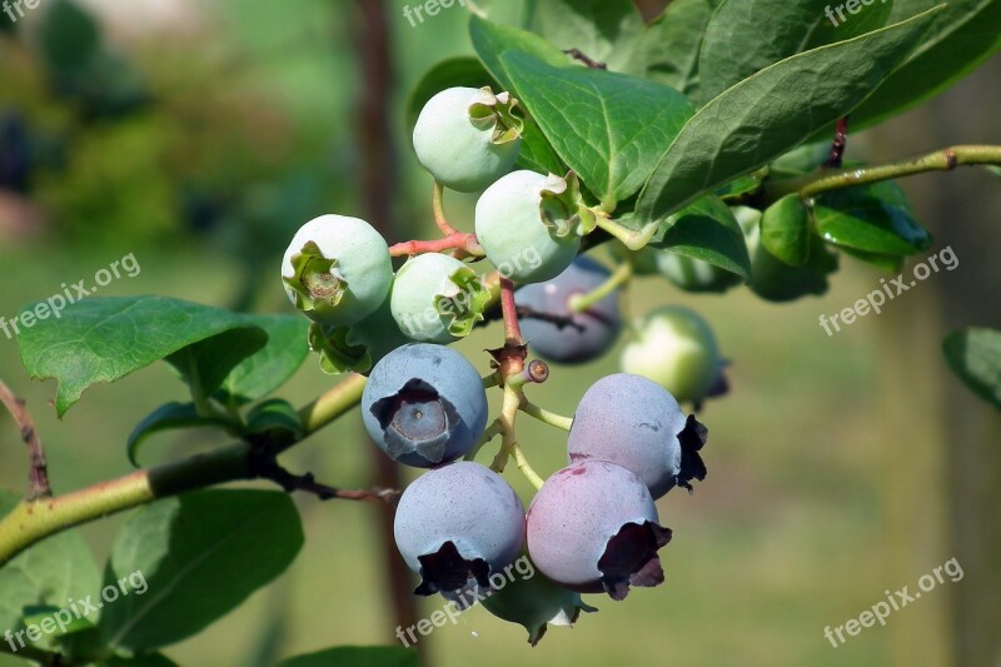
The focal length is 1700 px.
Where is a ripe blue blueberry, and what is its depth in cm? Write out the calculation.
Location: (596, 529)
Opposite edges: (541, 488), (663, 580)
Size in the image = sqrt((663 - 541)^2 + (580 - 488)^2) = 153 px
Actual size: about 1.7 cm
Distance = focal length * actual size / size in the image = 1700 * 1.7 / 153 = 18.9 cm
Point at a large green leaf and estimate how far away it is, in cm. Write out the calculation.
Location: (773, 114)
Opposite edges: (636, 209), (936, 11)
Size in the image = sqrt((936 - 636)^2 + (209 - 11)^2) = 359 px
Actual size: about 4.0 cm
Distance = focal length * actual size / size in the image = 1700 * 4.0 / 359 = 18.9 cm
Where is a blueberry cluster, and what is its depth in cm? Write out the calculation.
Location: (451, 392)
Opposite edges: (417, 122), (616, 598)
Size in the image = sqrt((616 - 417)^2 + (598 - 122)^2) = 516 px
Actual size: about 5.8 cm
Distance = focal length * actual size / size in the image = 1700 * 5.8 / 516 = 19.1 cm
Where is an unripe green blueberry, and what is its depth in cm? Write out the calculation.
Location: (531, 224)
Opposite edges: (502, 274), (571, 174)
Size in the image = sqrt((571 - 502)^2 + (274 - 174)^2) = 121 px
Actual size: about 1.4 cm
Distance = focal length * actual size / size in the image = 1700 * 1.4 / 121 = 19.7 cm
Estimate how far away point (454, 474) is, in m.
0.184
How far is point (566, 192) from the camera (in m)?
0.191
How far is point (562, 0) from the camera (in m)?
0.260
